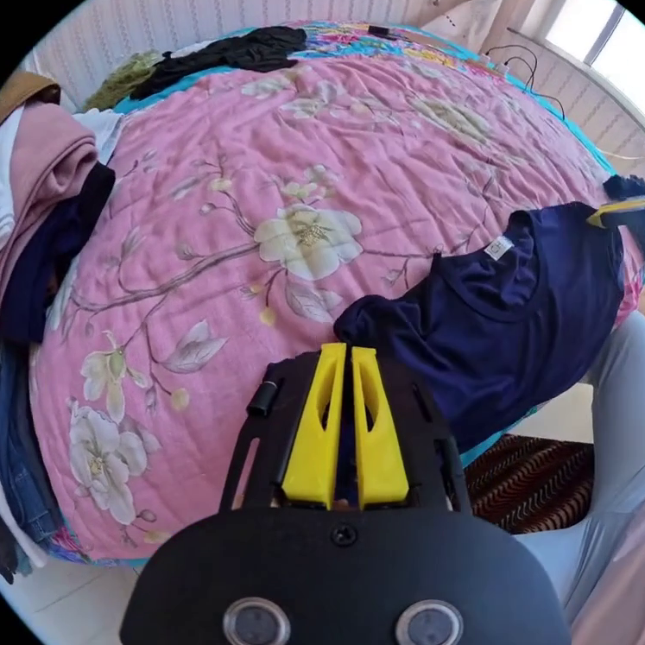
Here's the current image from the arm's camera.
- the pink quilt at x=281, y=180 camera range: 20 centimeters
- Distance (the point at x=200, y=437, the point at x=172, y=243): 16 centimeters
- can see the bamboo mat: No
